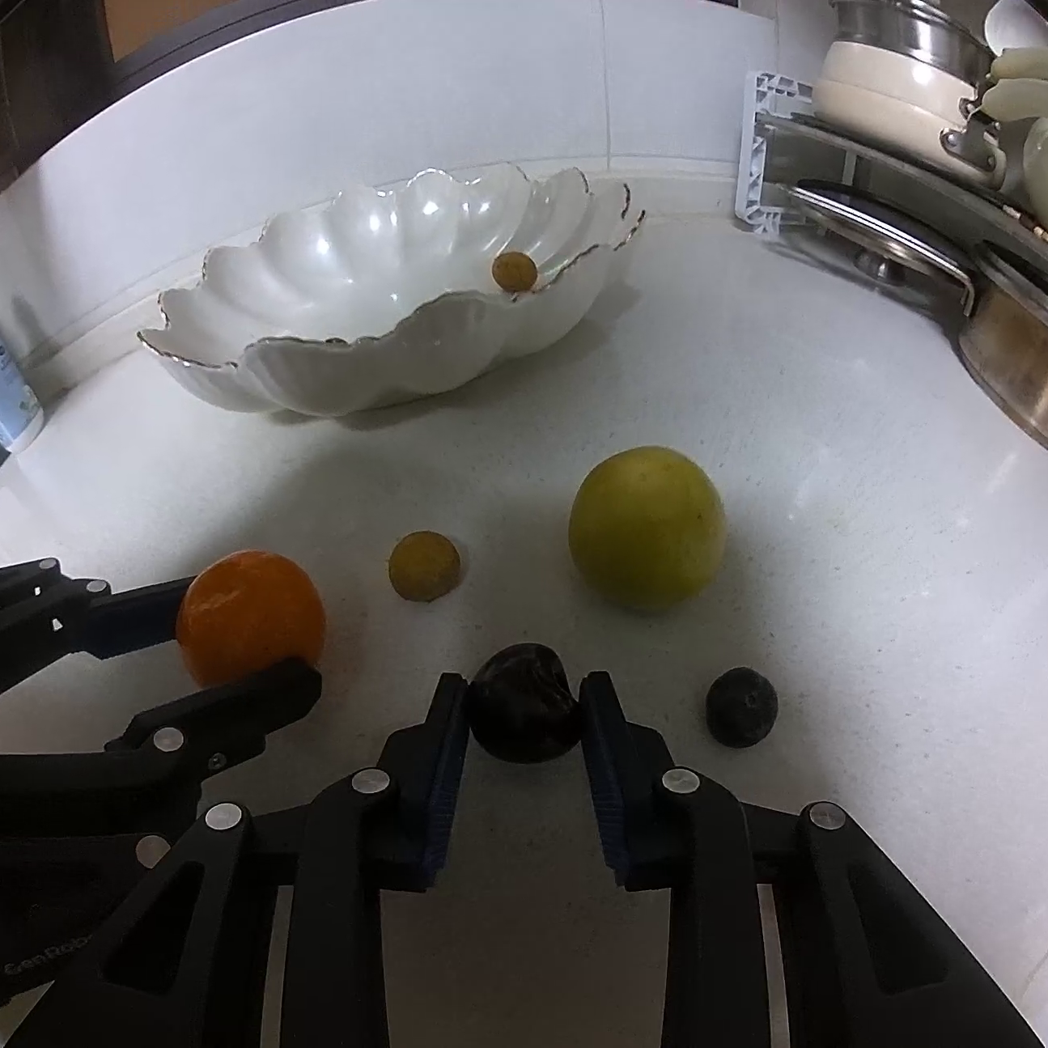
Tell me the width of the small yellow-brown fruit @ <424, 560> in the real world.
2.3 centimeters
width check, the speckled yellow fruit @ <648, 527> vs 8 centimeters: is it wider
No
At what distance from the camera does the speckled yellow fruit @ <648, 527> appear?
12.8 centimeters
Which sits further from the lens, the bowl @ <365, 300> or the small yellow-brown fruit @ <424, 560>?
The bowl
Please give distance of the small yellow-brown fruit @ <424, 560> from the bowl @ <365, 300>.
23.7 centimeters
